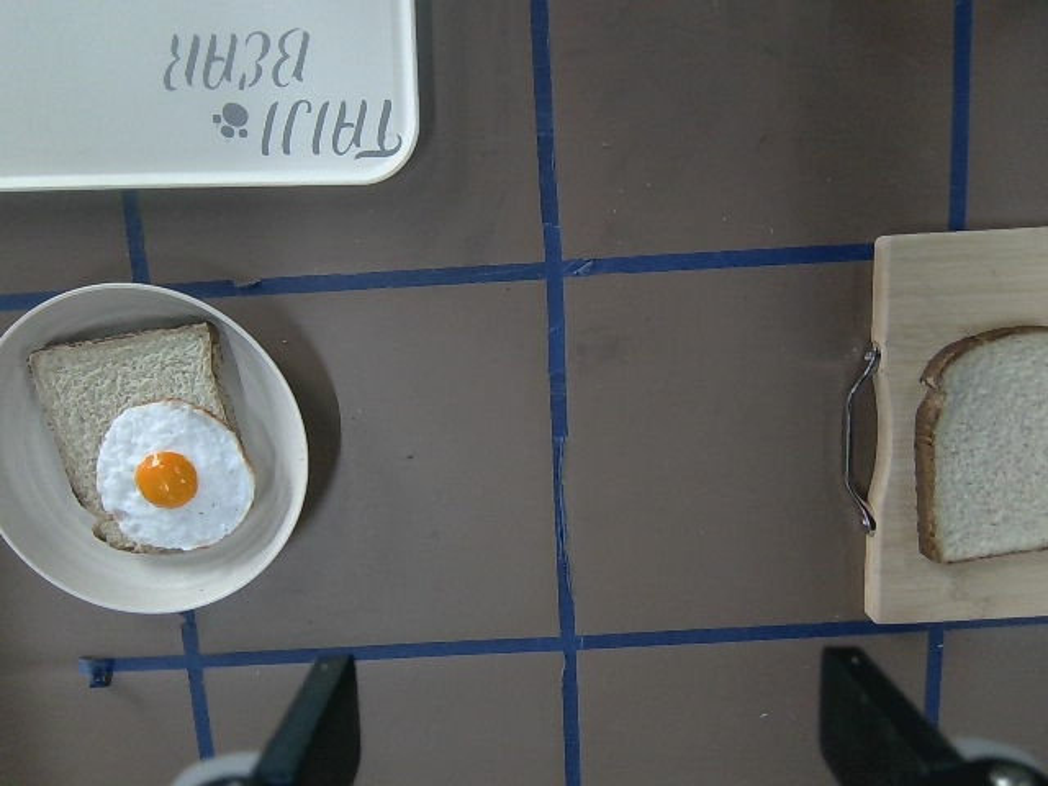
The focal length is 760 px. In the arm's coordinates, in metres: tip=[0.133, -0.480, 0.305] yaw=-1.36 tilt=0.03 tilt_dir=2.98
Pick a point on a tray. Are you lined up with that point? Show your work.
Tray: at (128, 94)
Where the gripper would land: (554, 427)
Gap right in the image ≈ -0.242 m
Gap up in the image ≈ 0.198 m
Image right, in the arm's axes = (cos(yaw), sin(yaw)) = (cos(-1.36), sin(-1.36)) = (0.209, -0.978)
Image up, in the arm's axes = (-sin(yaw), cos(yaw)) = (0.978, 0.209)
Move = gap right × image right + gap up × image up = -0.242 × (0.209, -0.978) + 0.198 × (0.978, 0.209) = (0.143, 0.278) m
Target = tip + move = (0.133, -0.480) + (0.143, 0.278) = (0.276, -0.202) m
Distance to move = √(0.143² + 0.278²) = 0.313 m
Lined up (within 0.02 m)? 0.313 ≥ 0.02, so no
